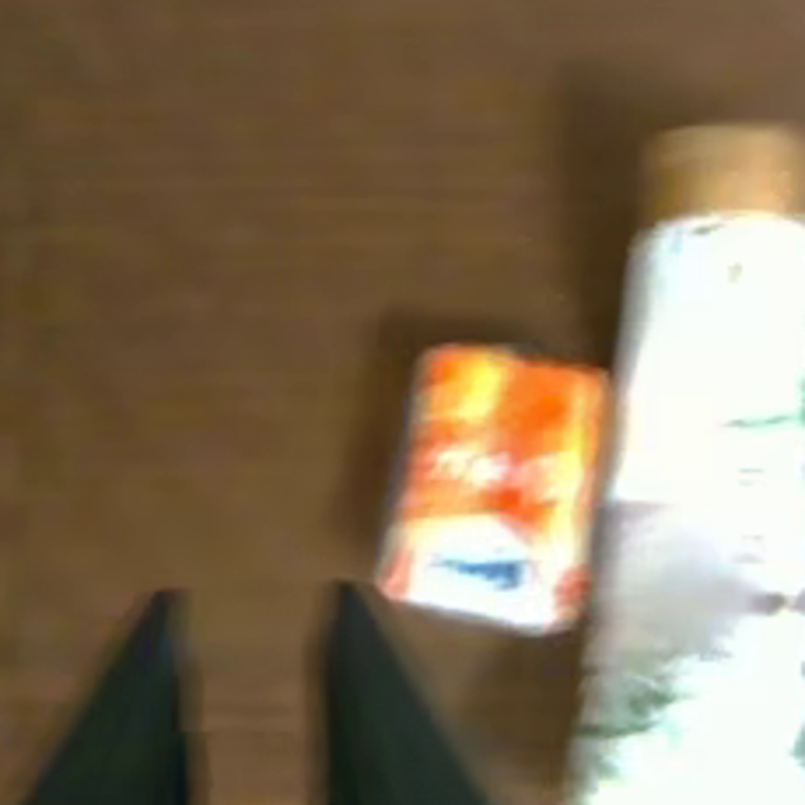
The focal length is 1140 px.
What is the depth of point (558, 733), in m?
0.336
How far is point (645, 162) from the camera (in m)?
0.374
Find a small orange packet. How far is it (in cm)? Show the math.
Location: (491, 516)
Opposite edges: (474, 618), (527, 357)
Size in pixels = √((527 - 474)² + (618 - 357)²) = 266 px
Real size ≈ 7.7 cm
Distance from the camera = focal length × real size / size in pixels = 1140 × 7.7 / 266 = 33.0 cm
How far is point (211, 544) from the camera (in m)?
0.371
